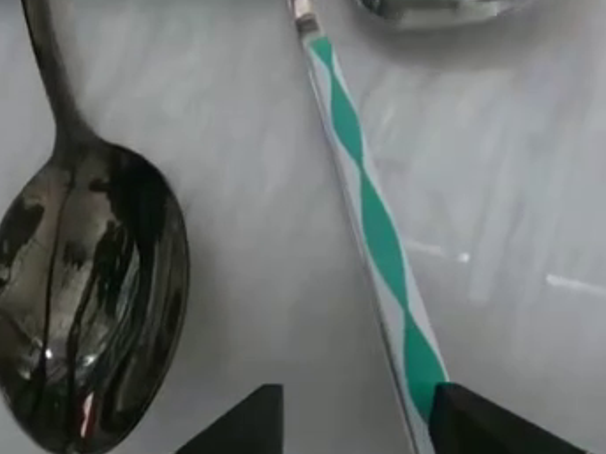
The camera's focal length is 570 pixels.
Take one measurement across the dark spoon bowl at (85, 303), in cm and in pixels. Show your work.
Physical size ≈ 3.6 cm
Edges: (4, 218), (186, 239)
Size in pixels = √((186 - 4)² + (239 - 218)²) = 183 px
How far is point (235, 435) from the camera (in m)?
0.081
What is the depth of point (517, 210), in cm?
12.0
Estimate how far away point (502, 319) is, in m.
0.120
